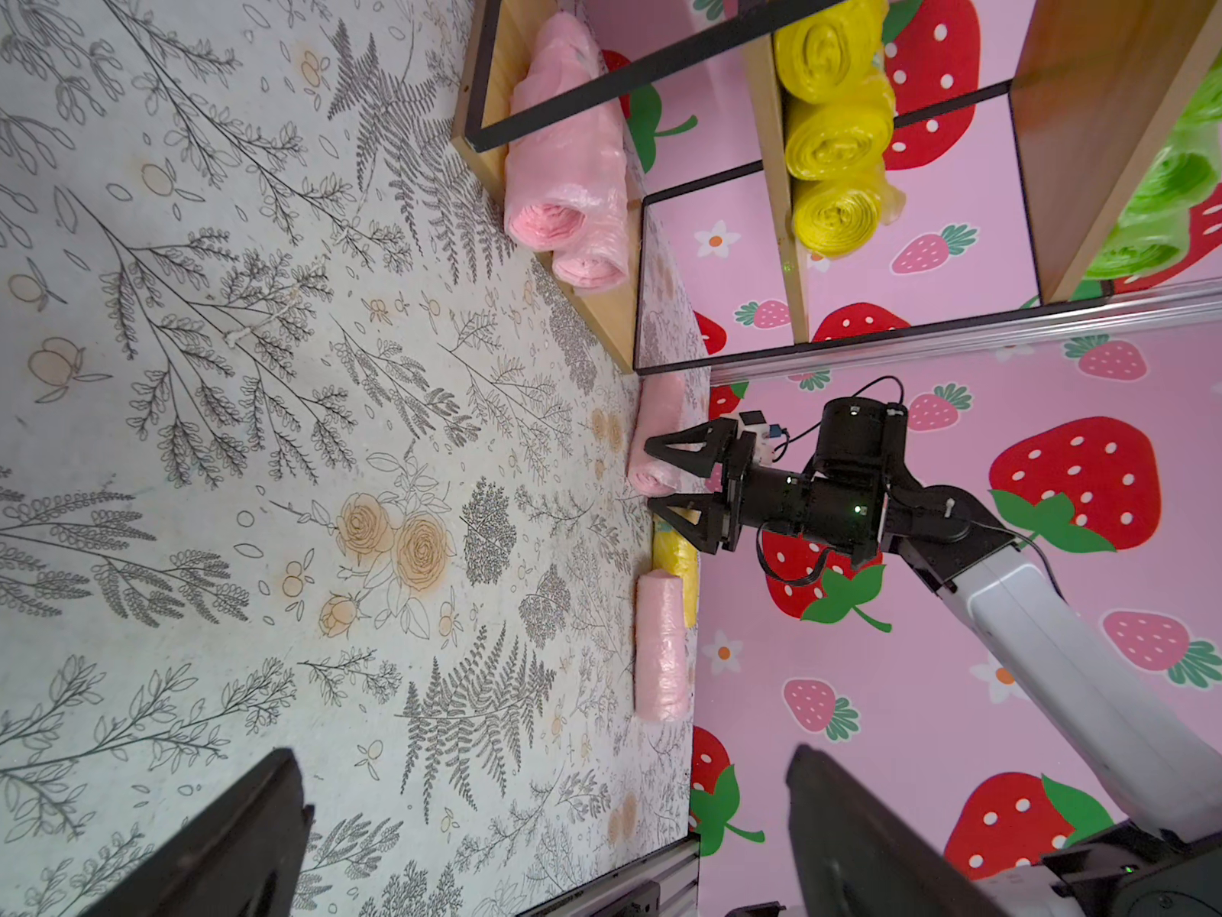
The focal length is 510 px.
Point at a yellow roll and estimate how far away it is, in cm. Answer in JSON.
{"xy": [841, 135], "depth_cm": 27.6}
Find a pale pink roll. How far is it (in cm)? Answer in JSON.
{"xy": [662, 689], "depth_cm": 50.5}
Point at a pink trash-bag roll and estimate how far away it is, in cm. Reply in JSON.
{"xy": [566, 163], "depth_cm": 30.9}
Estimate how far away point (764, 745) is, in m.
0.71
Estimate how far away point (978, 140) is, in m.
0.57
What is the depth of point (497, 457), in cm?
33.2
